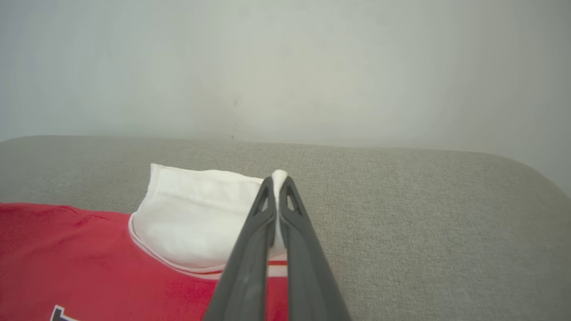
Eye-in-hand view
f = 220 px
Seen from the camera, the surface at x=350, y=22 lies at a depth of 357 mm.
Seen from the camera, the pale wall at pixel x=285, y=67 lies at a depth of 420 mm.
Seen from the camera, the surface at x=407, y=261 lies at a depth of 183 mm.
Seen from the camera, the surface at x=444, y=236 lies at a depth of 200 mm.
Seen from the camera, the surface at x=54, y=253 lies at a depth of 207 mm.
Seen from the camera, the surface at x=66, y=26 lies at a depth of 441 mm.
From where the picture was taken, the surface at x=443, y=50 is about 355 mm away.
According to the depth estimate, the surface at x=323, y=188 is 259 mm from the camera.
